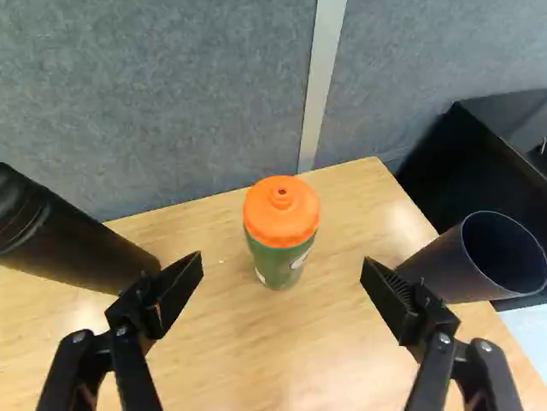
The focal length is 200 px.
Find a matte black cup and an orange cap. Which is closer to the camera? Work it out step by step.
Matte black cup: pixel (487, 259), depth ≈ 25.5 cm
Orange cap: pixel (282, 205), depth ≈ 16.5 cm
Comparison: 16.5 < 25.5
Closer: orange cap
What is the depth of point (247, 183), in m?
0.482
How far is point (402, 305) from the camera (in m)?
0.121
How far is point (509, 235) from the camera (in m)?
0.222
